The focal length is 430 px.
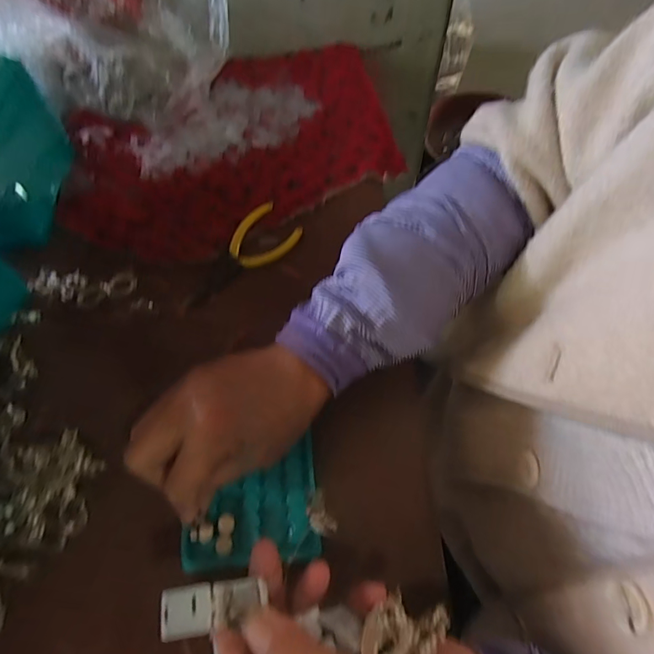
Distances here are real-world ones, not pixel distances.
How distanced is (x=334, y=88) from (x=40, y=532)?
19.39 inches

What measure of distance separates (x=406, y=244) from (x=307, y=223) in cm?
13.9

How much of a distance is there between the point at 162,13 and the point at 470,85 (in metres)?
1.670

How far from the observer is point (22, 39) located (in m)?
0.442

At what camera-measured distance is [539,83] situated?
28.6cm

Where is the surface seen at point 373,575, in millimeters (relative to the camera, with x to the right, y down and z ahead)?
(30, 164, 281)

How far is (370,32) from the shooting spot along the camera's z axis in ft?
1.670

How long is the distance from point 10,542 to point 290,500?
192 millimetres

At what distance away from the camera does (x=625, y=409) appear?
204mm

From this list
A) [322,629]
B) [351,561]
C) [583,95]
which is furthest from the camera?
[351,561]

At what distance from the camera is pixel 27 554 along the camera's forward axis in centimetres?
29.2

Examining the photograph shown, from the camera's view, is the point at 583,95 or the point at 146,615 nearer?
the point at 583,95

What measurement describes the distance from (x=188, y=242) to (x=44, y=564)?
0.269 metres

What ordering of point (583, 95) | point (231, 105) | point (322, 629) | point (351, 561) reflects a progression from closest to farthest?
1. point (322, 629)
2. point (583, 95)
3. point (351, 561)
4. point (231, 105)

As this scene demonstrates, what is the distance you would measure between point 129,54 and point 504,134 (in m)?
0.375

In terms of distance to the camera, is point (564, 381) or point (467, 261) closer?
point (564, 381)

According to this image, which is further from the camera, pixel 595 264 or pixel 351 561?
pixel 351 561

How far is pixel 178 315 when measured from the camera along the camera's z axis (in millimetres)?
378

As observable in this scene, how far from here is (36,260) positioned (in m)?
0.400

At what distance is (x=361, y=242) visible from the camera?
0.297 m

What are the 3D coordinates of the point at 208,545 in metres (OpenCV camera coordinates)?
(-0.080, 0.148, 0.288)

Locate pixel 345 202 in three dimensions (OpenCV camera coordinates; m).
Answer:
(0.018, -0.120, 0.412)

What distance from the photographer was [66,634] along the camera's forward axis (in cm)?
28.2
